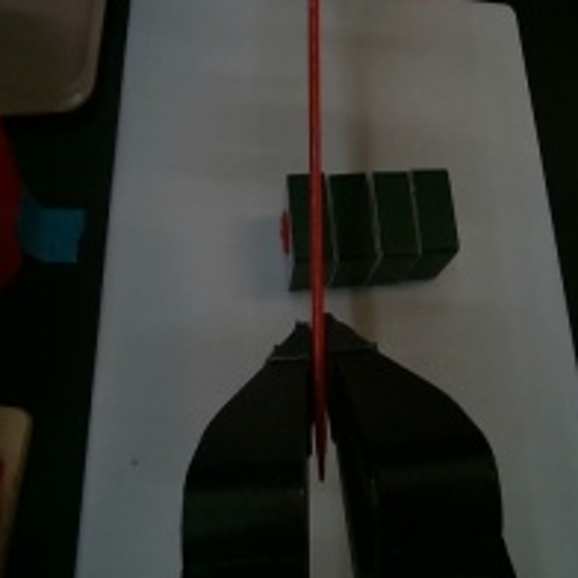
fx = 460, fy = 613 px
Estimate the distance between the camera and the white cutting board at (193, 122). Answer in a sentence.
The white cutting board at (193, 122) appears at a camera distance of 10.6 inches.
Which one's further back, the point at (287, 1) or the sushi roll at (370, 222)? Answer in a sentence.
Seen from the camera, of the point at (287, 1) and the sushi roll at (370, 222) the further one is the point at (287, 1).
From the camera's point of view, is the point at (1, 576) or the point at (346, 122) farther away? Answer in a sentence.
Seen from the camera, of the point at (346, 122) and the point at (1, 576) the further one is the point at (346, 122).
